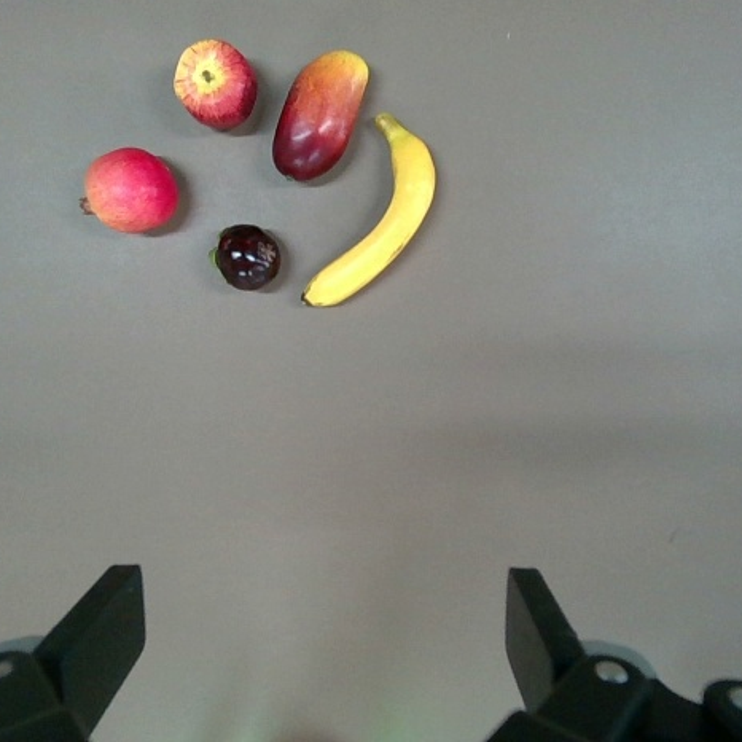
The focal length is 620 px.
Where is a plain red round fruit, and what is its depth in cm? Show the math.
Location: (129, 183)
Edges: (113, 227), (150, 153)
Size in pixels = √((150 - 113)² + (227 - 153)²) = 83 px
Physical size ≈ 7.4 cm
Distance from the camera = focal length · physical size / size in pixels = 620 · 7.4 / 83 = 55.3 cm
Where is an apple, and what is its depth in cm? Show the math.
Location: (215, 77)
Edges: (189, 111), (244, 56)
Size in pixels = √((244 - 189)² + (111 - 56)²) = 78 px
Physical size ≈ 6.7 cm
Distance from the camera = focal length · physical size / size in pixels = 620 · 6.7 / 78 = 53.3 cm
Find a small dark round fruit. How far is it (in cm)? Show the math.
Location: (247, 255)
Edges: (221, 232), (271, 281)
Size in pixels = √((271 - 221)² + (281 - 232)²) = 70 px
Physical size ≈ 6.4 cm
Distance from the camera = focal length · physical size / size in pixels = 620 · 6.4 / 70 = 56.7 cm
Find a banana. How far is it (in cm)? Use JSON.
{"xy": [355, 268], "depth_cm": 57.1}
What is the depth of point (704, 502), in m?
0.640
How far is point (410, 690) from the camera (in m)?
0.683
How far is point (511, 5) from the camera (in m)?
0.568
